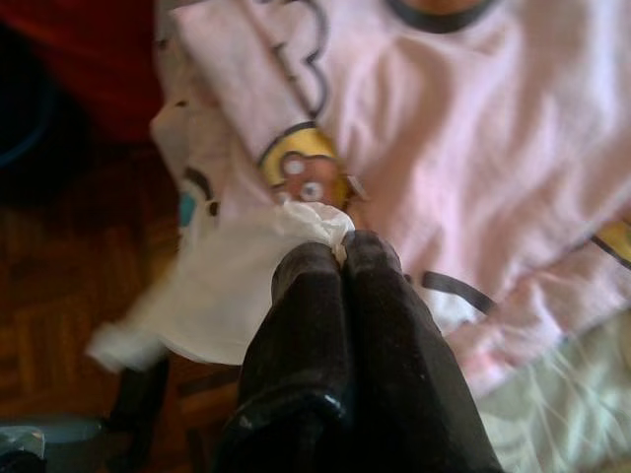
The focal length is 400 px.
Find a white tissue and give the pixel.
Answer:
(233, 297)

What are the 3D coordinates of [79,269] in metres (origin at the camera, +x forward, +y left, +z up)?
(0.779, 0.463, -0.070)

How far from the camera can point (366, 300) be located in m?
0.07

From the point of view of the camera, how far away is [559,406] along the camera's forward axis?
0.25 metres

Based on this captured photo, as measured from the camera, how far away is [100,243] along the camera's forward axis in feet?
2.57

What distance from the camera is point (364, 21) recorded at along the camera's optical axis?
0.728 feet

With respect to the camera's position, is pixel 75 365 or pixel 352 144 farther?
pixel 75 365

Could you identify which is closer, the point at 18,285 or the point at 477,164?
the point at 477,164

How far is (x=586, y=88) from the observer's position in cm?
23.0

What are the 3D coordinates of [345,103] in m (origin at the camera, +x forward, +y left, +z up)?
(0.229, -0.019, 0.076)

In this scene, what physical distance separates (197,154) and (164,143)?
5.9cm

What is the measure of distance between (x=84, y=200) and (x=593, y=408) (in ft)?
2.83

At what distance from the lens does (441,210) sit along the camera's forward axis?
0.23 m

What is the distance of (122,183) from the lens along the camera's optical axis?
0.80 metres

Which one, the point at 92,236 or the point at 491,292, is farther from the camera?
the point at 92,236

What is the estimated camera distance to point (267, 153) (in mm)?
241

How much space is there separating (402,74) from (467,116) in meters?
0.04

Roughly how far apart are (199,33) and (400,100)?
12.0 centimetres
